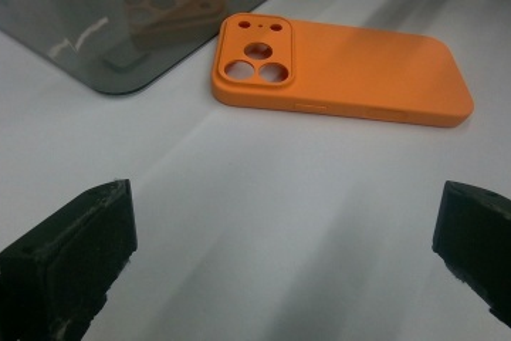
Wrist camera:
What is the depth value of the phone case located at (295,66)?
around 18.5 centimeters
